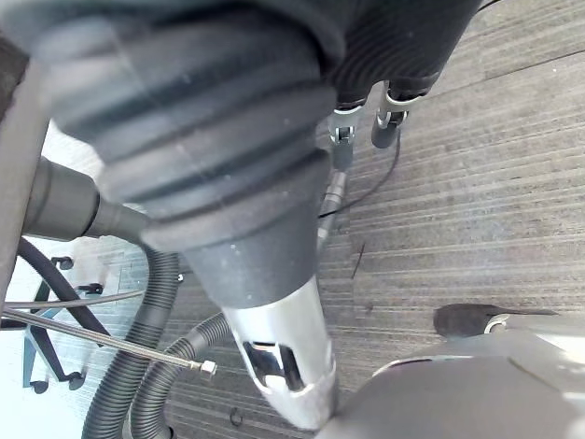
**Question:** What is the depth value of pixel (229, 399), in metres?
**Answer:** 0.671 m

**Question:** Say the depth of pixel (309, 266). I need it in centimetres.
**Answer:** 5.6 cm

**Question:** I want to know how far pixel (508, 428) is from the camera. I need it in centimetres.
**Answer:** 6.3 cm

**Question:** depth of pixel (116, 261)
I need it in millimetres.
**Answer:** 1036 mm

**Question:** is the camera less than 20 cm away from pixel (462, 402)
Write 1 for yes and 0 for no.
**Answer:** 1

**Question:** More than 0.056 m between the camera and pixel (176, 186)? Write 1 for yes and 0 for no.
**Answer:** 0

